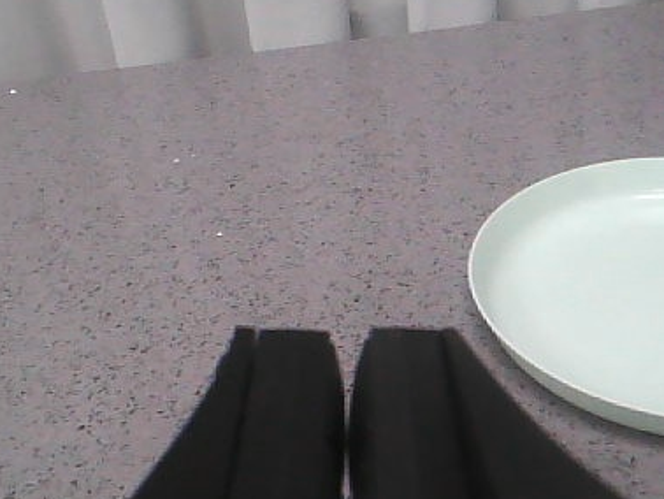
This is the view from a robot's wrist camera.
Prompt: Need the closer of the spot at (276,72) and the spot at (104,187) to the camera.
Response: The spot at (104,187)

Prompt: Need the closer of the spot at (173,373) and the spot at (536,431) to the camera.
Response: The spot at (536,431)

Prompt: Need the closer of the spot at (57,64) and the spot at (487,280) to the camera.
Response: The spot at (487,280)

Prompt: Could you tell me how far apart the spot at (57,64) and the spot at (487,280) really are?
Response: 20.1 inches

